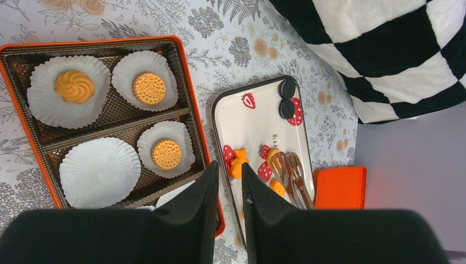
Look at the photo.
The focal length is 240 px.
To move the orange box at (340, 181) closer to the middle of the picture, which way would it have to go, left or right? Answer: left
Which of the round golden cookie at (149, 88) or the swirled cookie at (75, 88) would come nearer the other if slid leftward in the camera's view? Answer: the round golden cookie
